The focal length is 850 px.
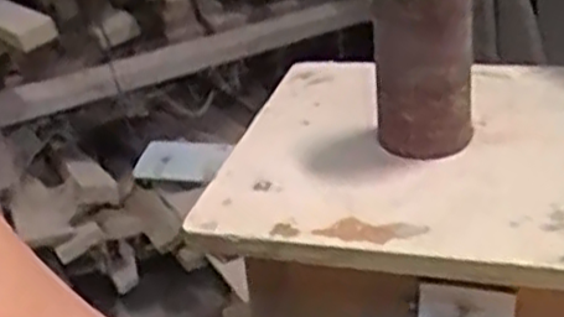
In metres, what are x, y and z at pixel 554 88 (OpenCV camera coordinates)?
(0.148, -0.038, 0.464)

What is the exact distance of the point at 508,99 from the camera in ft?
1.431

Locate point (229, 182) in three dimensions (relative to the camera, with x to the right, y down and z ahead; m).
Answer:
(-0.025, 0.012, 0.415)

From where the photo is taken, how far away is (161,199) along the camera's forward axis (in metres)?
1.399

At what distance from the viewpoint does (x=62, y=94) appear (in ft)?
4.373

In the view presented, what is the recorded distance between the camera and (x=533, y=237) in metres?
0.359

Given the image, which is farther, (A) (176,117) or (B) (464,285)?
(A) (176,117)

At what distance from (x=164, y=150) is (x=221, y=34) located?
0.747 m

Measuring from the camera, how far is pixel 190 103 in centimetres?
139.8

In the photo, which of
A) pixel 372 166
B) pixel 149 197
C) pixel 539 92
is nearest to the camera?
pixel 372 166

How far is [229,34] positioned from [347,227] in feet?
3.549

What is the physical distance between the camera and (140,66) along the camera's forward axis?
131.8cm

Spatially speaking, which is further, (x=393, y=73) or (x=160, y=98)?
(x=160, y=98)

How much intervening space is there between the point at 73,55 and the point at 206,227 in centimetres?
95.1

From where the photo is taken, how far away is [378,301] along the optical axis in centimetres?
40.3

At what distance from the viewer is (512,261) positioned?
0.343m

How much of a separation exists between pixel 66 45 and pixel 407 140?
96.8 centimetres

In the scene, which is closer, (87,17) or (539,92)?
(539,92)

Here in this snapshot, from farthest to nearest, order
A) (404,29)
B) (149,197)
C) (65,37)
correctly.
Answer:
(149,197) > (65,37) > (404,29)

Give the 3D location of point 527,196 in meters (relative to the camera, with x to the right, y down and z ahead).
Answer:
(0.107, 0.016, 0.373)

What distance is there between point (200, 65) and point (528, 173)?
3.446 feet

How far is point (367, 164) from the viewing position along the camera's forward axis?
41.4 cm

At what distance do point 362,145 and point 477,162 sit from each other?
0.059 m
